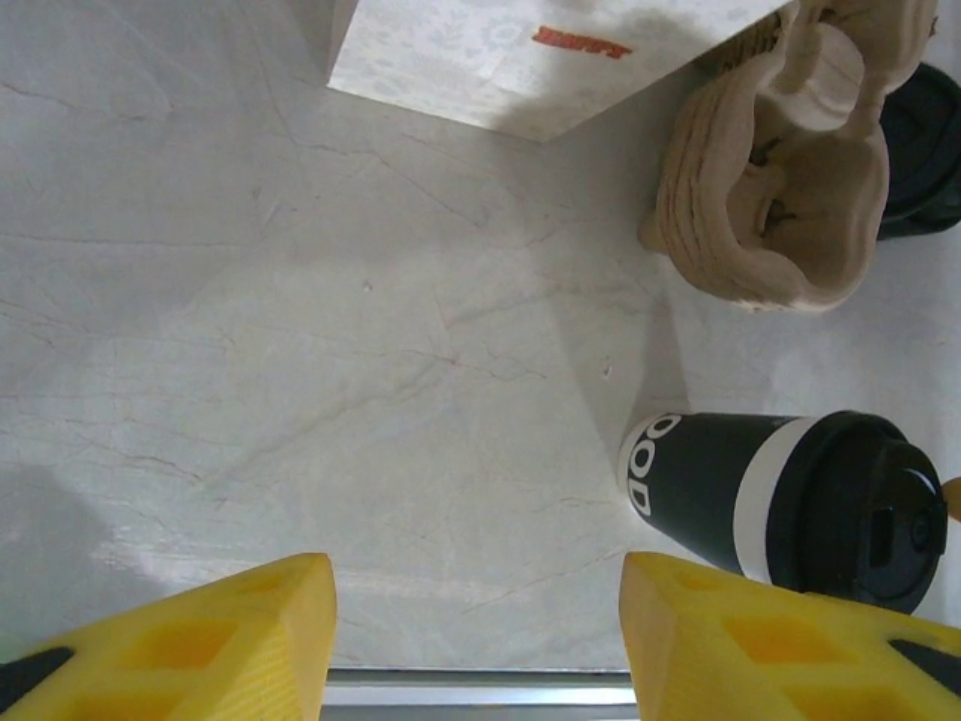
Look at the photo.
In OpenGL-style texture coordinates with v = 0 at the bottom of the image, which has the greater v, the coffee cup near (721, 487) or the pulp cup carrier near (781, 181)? the pulp cup carrier
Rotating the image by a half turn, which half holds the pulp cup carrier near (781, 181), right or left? left
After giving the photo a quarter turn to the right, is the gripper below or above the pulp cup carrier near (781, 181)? above
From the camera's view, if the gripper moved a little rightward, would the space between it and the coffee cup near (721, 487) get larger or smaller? smaller
